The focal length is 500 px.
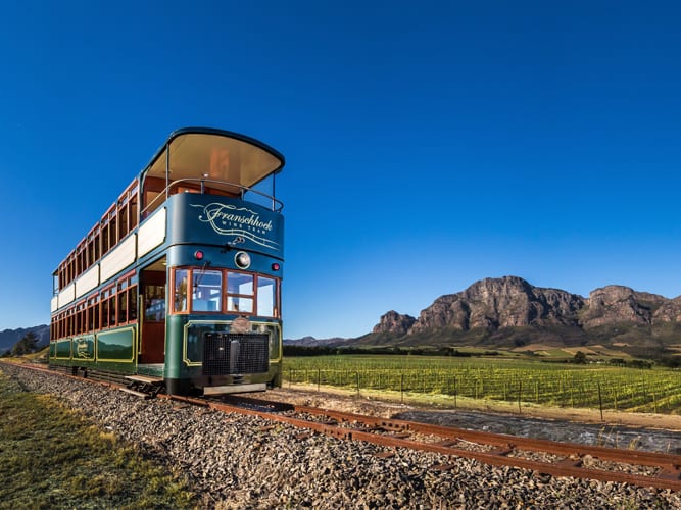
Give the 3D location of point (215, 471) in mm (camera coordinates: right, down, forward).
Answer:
(-1768, 3073, 7077)

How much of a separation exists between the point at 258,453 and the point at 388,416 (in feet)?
23.4

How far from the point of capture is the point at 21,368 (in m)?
38.9

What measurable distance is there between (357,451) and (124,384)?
33.7ft

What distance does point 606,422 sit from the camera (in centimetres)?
1816

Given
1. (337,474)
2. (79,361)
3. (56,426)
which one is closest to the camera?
(337,474)

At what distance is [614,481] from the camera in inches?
210

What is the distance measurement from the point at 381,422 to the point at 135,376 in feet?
22.9

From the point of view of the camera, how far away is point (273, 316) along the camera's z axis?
41.2ft

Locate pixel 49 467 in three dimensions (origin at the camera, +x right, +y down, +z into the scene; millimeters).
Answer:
(-4340, 3172, 7418)

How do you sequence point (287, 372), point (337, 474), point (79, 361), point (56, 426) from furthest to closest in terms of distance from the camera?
1. point (287, 372)
2. point (79, 361)
3. point (56, 426)
4. point (337, 474)

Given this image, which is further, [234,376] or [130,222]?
[130,222]

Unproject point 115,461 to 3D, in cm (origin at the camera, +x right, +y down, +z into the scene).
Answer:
(-341, 314, 757)

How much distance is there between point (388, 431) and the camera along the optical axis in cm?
876

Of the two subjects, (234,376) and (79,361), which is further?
(79,361)

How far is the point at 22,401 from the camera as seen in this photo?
50.7 ft

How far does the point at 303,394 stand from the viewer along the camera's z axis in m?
19.8

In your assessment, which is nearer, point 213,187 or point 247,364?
point 247,364

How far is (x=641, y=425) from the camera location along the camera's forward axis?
17.7 metres

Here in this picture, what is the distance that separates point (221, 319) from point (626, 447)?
913 centimetres

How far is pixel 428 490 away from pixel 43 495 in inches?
187

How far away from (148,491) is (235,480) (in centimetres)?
108

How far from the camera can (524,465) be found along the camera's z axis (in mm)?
5901
